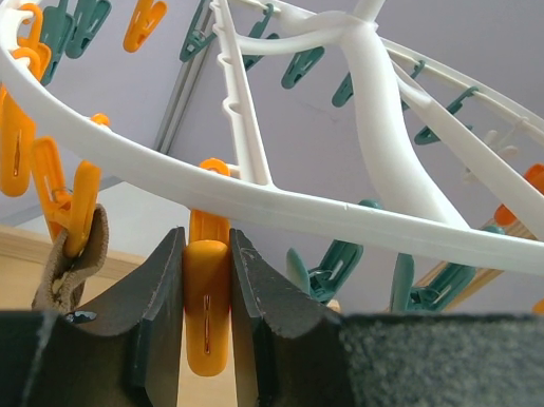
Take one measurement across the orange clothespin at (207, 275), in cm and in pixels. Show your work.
Physical span ≈ 5.5 cm
Endpoints: (207, 213), (207, 375)
Apparent span = 375 - 213 = 162 px
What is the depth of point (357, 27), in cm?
25.9
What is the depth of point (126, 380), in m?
0.054
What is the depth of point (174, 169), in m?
0.130
